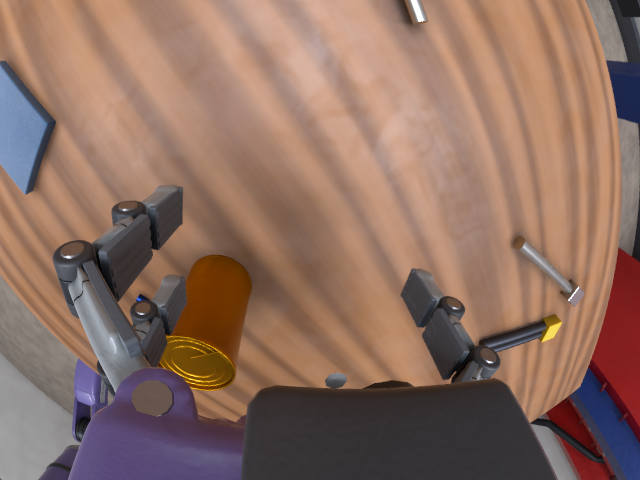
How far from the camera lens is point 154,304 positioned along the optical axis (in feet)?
0.40

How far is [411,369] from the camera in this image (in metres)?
0.34

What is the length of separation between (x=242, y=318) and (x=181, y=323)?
0.182 ft

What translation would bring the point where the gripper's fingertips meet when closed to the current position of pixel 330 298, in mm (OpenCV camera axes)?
(22, 41, 117)

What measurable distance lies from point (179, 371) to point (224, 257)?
0.10 meters

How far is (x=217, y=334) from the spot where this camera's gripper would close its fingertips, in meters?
0.07

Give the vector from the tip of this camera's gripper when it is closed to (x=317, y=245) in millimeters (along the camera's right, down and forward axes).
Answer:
(10, -11, 89)

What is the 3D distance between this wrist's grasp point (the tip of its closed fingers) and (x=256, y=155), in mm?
100

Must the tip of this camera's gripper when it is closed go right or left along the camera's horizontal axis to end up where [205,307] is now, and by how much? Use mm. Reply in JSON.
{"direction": "left", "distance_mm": 67}

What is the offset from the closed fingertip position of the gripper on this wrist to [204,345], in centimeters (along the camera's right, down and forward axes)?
(-6.1, 5.1, 0.7)

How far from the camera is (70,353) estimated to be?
1.51 metres

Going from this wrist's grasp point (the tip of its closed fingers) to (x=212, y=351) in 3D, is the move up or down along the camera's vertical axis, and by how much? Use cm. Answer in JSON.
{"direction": "down", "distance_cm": 5.6}

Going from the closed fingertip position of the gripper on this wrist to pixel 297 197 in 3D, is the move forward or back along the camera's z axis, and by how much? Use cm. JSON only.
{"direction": "forward", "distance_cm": 6.8}

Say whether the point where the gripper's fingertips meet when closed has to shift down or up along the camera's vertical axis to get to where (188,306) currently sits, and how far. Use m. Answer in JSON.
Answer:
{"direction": "down", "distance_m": 0.030}

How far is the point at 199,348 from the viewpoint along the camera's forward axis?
161 millimetres

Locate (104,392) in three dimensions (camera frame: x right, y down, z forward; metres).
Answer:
(-0.711, 0.503, 0.644)

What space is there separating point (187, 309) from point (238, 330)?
4.1cm

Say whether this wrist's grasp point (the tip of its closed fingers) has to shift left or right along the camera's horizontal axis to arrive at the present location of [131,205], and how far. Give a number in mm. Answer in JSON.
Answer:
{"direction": "left", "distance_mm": 63}

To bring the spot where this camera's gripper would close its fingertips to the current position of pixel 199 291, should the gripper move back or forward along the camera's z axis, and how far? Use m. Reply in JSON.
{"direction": "forward", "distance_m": 0.039}

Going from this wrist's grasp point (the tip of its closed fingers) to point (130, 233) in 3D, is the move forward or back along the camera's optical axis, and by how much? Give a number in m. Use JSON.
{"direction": "back", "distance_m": 0.071}
